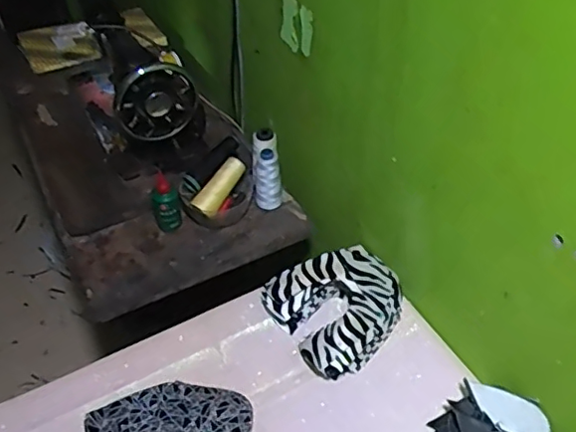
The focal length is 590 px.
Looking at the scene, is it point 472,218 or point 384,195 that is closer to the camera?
point 472,218

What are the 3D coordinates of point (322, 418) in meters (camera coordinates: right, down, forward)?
(0.045, 0.264, 0.763)

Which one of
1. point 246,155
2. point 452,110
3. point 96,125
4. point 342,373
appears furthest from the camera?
point 96,125

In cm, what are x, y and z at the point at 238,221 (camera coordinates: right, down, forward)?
(-8.7, 1.0, 103.0)

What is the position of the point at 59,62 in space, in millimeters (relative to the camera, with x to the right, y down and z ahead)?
(-567, -381, 1452)

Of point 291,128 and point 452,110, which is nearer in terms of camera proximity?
point 452,110

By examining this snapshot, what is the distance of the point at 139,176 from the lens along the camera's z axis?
1106 millimetres

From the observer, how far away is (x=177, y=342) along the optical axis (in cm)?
83.1

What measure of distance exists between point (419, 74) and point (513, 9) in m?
0.168

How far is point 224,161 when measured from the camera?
40.20 inches

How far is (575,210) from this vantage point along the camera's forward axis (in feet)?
1.786

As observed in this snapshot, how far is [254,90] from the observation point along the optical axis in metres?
1.176

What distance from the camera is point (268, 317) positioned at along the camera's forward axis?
0.855 meters

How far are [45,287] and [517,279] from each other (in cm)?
166.6

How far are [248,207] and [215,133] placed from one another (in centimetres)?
22.8

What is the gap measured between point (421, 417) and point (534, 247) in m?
0.282

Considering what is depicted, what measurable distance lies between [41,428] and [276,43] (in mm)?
747

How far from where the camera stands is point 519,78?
21.83 inches

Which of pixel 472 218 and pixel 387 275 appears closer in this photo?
pixel 472 218

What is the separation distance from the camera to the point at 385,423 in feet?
2.461

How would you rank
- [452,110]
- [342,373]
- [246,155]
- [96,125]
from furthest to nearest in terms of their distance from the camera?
[96,125] > [246,155] > [342,373] > [452,110]

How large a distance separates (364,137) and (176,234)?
0.368 metres

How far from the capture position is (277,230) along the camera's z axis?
1.026 m
